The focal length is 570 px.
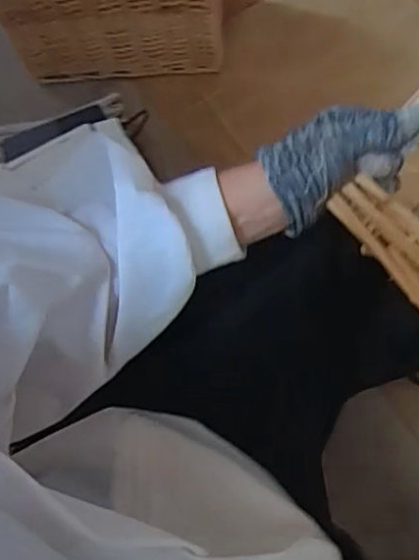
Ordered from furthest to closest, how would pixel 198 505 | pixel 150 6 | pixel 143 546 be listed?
pixel 150 6 → pixel 198 505 → pixel 143 546

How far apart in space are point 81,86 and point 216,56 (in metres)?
0.303

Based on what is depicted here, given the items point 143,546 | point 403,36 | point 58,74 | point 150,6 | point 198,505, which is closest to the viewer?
point 143,546

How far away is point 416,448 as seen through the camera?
2.933 feet

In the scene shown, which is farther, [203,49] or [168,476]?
[203,49]

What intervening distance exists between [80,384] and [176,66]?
913mm

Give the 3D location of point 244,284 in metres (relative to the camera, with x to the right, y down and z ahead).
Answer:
(0.029, 0.003, 0.453)

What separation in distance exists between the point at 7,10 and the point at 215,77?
0.412 metres

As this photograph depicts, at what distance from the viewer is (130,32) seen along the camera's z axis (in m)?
1.117

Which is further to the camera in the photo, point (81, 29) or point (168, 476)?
point (81, 29)

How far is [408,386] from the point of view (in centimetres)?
91.0

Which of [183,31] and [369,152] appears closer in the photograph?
[369,152]

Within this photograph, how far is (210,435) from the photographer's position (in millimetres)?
459

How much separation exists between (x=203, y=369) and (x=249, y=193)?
0.177m

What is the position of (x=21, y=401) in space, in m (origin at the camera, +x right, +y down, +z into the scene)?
(-0.137, 0.088, 0.439)

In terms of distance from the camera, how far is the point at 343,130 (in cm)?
37.1

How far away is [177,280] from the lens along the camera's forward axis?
39.1 centimetres

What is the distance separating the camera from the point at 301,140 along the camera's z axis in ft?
1.232

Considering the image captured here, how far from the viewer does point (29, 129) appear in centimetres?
76.3

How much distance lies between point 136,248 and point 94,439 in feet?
0.555

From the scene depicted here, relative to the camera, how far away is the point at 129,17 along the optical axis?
42.61 inches

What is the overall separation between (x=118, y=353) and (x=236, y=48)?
934 mm

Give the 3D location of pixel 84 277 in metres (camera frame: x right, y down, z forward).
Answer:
(-0.077, -0.002, 0.367)
